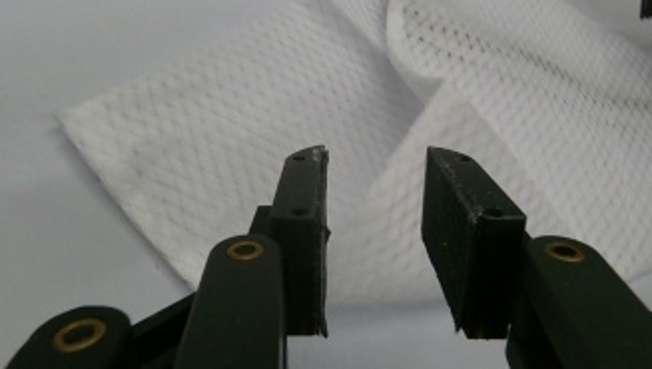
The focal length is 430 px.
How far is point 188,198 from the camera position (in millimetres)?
162

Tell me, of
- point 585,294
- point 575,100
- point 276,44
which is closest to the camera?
point 585,294

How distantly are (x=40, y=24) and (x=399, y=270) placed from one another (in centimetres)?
17.3

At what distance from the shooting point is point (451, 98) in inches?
8.53

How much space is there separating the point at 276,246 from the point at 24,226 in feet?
0.36

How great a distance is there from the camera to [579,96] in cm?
26.4

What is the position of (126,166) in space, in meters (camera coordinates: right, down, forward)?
(-0.073, -0.007, 0.159)

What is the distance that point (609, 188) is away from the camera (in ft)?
0.78

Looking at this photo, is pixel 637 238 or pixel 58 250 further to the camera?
pixel 637 238

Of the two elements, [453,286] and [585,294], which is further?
[453,286]

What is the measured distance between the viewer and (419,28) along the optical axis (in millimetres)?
244

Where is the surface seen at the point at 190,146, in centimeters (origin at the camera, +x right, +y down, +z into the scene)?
(-5.3, -1.5, 17.1)

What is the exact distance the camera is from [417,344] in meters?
0.17

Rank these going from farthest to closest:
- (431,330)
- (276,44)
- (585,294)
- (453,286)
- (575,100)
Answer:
(575,100), (276,44), (431,330), (453,286), (585,294)

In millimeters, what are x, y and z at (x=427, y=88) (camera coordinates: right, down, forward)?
(52, -49, 219)

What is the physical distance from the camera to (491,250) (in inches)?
3.12

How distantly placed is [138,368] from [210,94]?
13.7 centimetres

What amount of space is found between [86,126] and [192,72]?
0.156 feet

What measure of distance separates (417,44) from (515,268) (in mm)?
184

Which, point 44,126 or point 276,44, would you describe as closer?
point 44,126

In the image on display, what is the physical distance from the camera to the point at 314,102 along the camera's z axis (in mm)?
198

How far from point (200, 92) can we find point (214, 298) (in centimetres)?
13.5

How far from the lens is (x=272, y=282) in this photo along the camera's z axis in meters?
0.07
